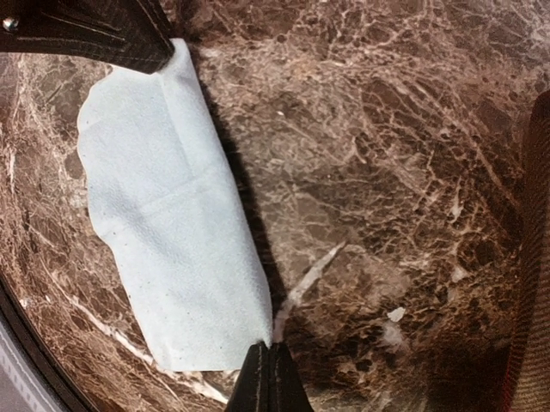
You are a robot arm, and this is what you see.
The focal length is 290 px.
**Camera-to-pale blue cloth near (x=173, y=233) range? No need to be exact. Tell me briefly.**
Estimated at 105 mm.

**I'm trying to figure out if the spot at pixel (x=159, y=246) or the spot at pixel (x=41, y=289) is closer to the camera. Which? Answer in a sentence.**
The spot at pixel (x=159, y=246) is nearer.

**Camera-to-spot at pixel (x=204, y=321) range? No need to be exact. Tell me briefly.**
Maybe 104 mm.

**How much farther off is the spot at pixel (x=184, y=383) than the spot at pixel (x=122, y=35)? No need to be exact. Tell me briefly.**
About 32 mm.

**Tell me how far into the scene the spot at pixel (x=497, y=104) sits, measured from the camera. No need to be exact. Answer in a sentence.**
The spot at pixel (x=497, y=104) sits about 73 mm away.

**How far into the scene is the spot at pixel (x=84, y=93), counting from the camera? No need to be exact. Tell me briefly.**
119 mm.

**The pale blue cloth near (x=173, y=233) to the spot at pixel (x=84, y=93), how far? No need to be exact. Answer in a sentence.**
It comes to 87 mm.

